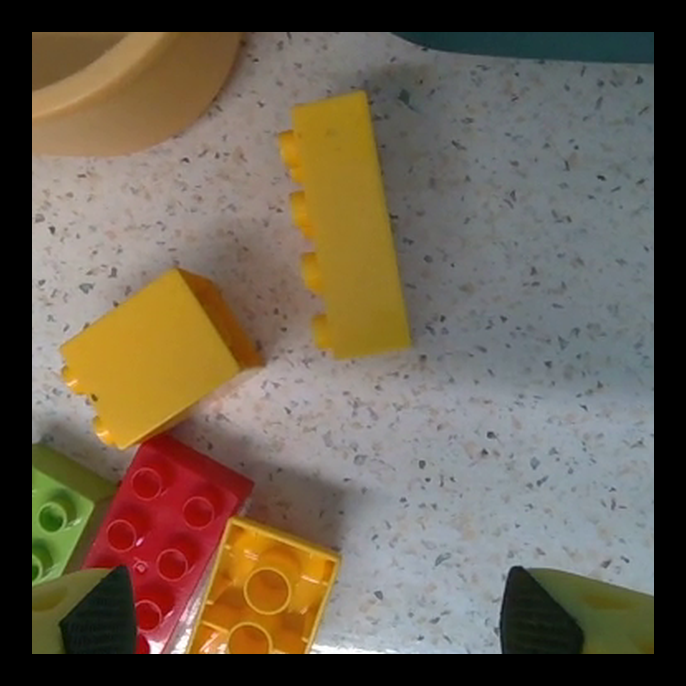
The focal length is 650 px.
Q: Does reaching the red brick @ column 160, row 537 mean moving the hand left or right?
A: Left.
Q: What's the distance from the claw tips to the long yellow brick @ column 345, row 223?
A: Distance is 9.4 centimeters.
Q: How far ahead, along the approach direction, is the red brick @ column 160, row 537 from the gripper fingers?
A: The red brick @ column 160, row 537 is 6.9 centimeters ahead.
